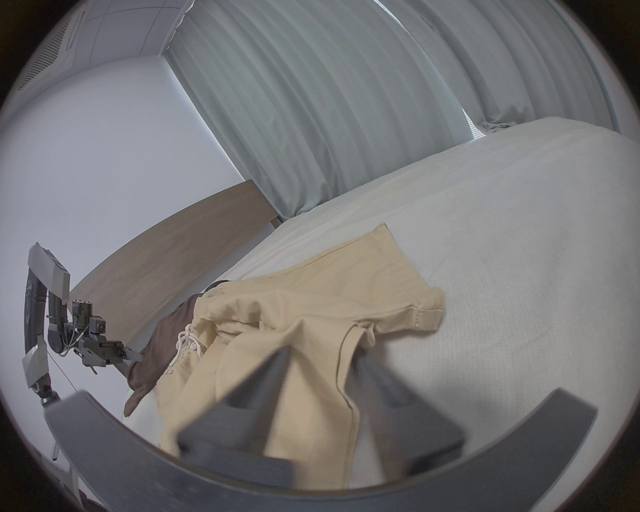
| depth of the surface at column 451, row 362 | 8 cm. |
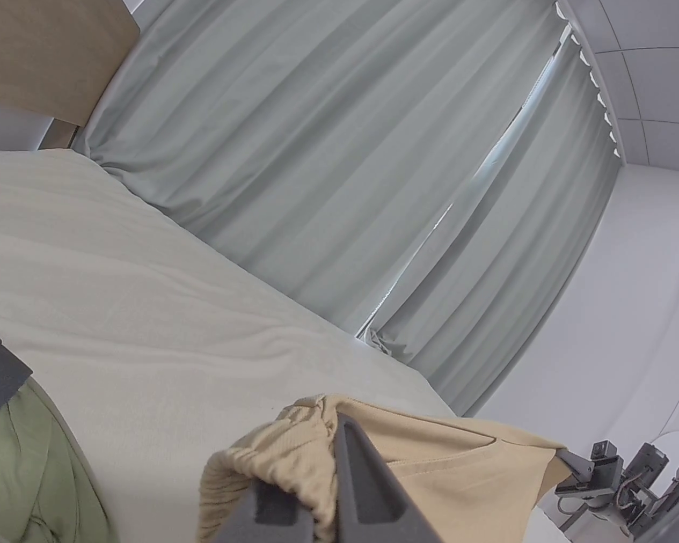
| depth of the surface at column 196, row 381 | 33 cm. |
